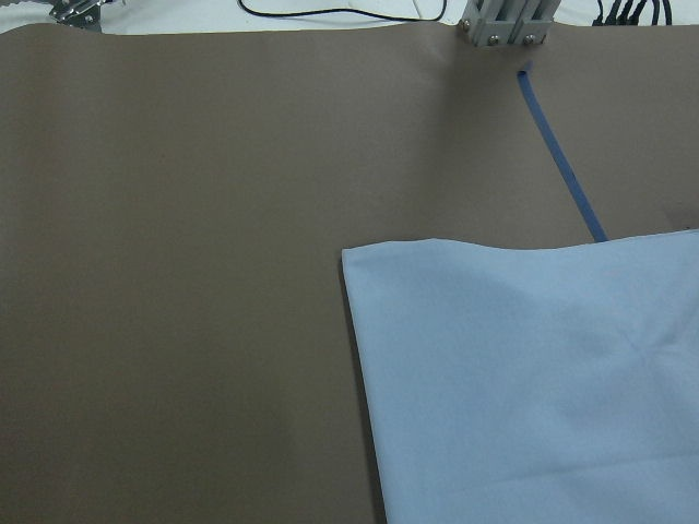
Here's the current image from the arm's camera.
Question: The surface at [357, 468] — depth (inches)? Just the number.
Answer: 9.9

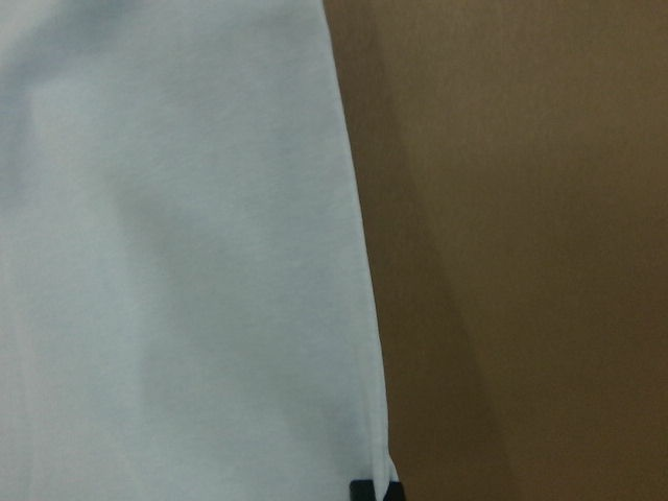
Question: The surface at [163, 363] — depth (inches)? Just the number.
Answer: 7.3

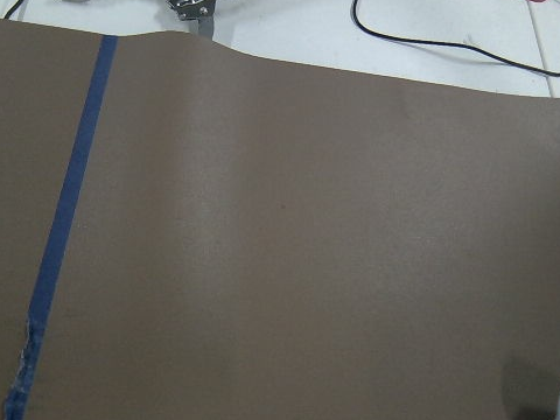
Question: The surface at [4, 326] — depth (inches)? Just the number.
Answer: 10.3

